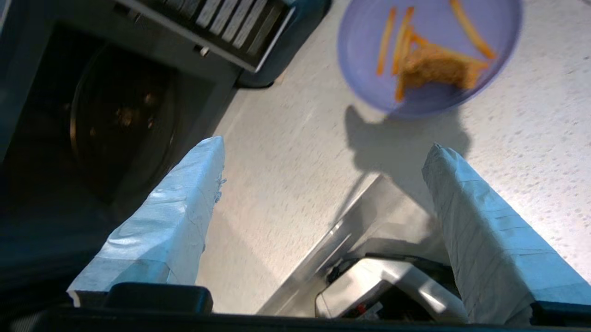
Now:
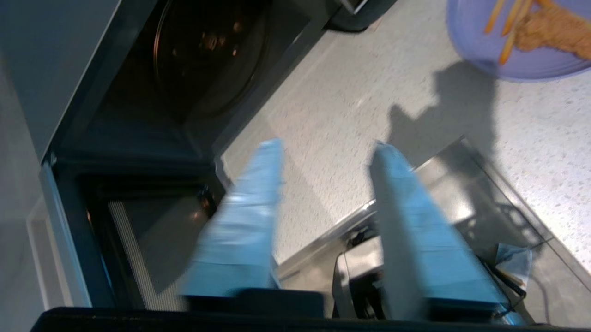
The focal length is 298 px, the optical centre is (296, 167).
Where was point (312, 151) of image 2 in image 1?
[245, 211]
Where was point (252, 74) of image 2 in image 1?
[171, 144]
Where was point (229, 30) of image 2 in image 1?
[141, 104]
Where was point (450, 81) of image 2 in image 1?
[358, 124]
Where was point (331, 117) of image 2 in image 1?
[257, 174]
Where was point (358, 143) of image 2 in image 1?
[286, 196]
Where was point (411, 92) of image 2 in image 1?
[325, 138]
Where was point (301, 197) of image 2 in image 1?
[243, 260]
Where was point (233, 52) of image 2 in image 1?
[149, 125]
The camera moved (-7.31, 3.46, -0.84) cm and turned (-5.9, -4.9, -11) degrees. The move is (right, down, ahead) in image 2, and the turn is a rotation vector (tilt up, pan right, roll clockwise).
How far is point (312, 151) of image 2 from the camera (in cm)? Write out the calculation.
Match in image 1: (245, 211)
Lens distortion: small
Without the rotation = (245, 211) rotated by (5.9, 4.9, 11) degrees = (267, 172)
Parallax in x = 267 - 312 = -45 px
Pixels from centre = 267 - 296 = -29 px
Depth = (focal length * move right - pixels from centre * move ahead) / parallax = (298 * (-7.31) - (-29) * (-0.84)) / (-45) = (-2178.38 - 24.36) / (-45) = -2202.74 / (-45) = 48.9 cm
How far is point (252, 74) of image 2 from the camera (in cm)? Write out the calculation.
Match in image 1: (171, 144)
Lens distortion: small
Without the rotation = (171, 144) rotated by (5.9, 4.9, 11) degrees = (207, 93)
Parallax in x = 207 - 252 = -45 px
Pixels from centre = 207 - 296 = -89 px
Depth = (focal length * move right - pixels from centre * move ahead) / parallax = (298 * (-7.31) - (-89) * (-0.84)) / (-45) = (-2178.38 - 74.76) / (-45) = -2253.14 / (-45) = 50.1 cm
